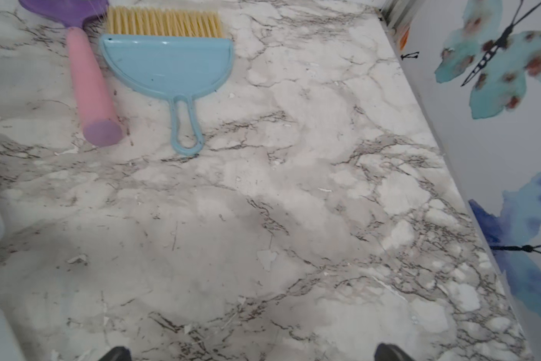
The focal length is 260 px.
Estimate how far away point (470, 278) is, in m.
0.230
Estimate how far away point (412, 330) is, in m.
0.200
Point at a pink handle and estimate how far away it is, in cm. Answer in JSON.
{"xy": [101, 126], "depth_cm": 18.5}
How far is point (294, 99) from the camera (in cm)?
26.6
